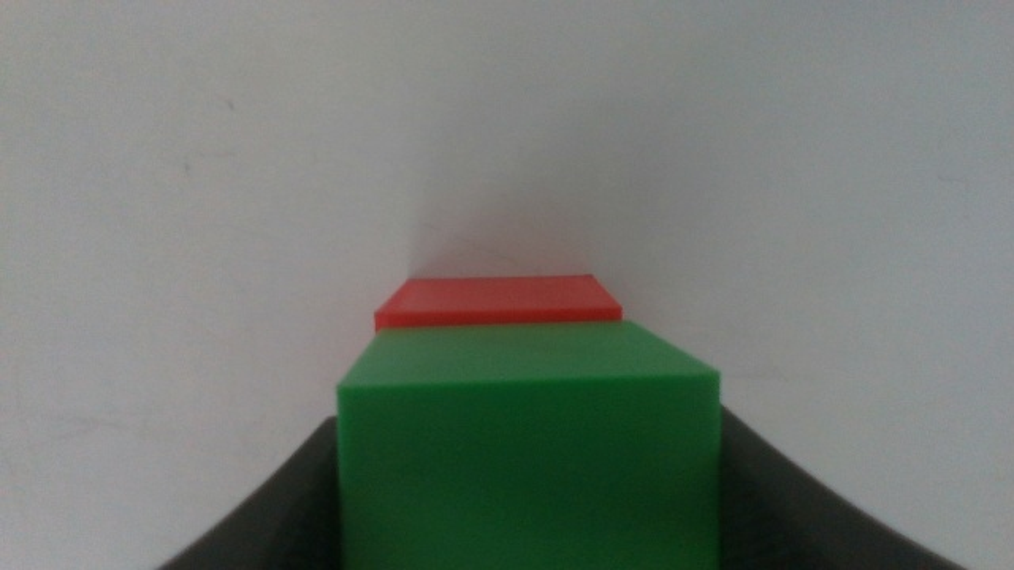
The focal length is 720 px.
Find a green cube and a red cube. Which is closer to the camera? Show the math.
Green cube: pixel (531, 459), depth ~ 8.9 cm
Red cube: pixel (495, 298), depth ~ 16.2 cm
Comparison: 8.9 < 16.2
Closer: green cube
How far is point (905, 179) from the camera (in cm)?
19.0
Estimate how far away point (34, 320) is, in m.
0.183
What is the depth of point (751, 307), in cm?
19.3
